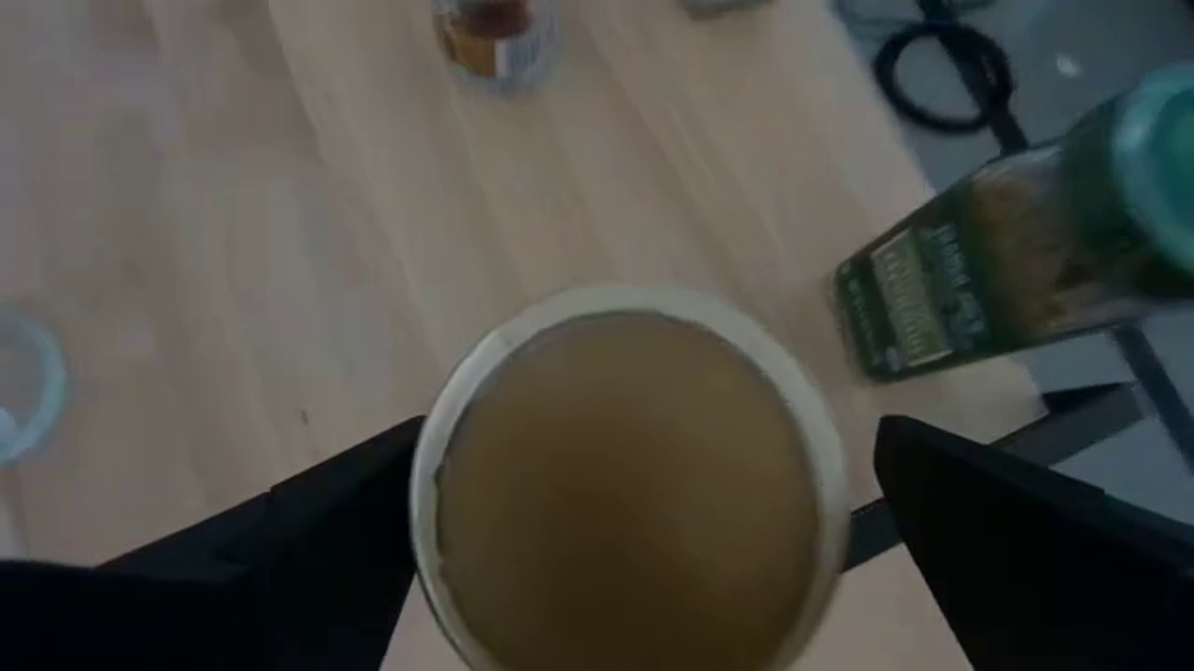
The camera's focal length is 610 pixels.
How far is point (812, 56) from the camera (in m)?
0.229
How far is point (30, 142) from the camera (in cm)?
33.9
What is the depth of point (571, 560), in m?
0.081
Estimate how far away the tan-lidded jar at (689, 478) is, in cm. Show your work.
Real size ≈ 5.9 cm
Opposite edges: (411, 478), (846, 478)
Apparent size = 846 − 411 = 435 px
Depth = focal length × real size / apparent size = 610 × 5.9 / 435 = 8.3 cm
